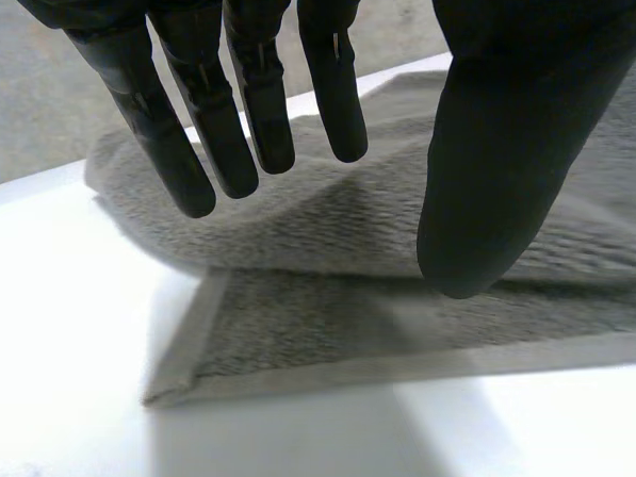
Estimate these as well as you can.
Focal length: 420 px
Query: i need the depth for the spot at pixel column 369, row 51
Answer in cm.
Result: 67.9 cm
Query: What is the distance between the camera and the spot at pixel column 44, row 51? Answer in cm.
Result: 54.8 cm
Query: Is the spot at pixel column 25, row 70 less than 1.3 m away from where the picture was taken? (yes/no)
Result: yes
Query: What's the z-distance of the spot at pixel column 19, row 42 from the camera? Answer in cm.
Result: 53.7 cm
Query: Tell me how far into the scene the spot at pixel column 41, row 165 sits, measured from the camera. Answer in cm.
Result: 59.6 cm
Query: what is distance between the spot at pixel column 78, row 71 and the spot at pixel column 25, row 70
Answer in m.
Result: 0.062 m
